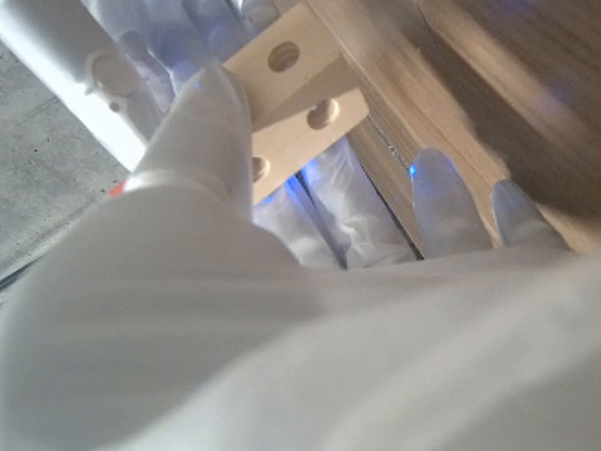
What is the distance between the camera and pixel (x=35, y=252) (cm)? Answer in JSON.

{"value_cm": 100.5}

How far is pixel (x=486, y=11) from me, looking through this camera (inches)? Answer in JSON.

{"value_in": 5.4}

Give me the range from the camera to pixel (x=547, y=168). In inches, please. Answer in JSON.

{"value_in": 5.8}

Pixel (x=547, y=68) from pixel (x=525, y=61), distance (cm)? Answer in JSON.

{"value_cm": 1.1}

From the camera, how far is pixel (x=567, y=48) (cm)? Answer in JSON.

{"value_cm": 10.7}

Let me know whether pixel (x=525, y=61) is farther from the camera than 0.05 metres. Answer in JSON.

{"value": true}

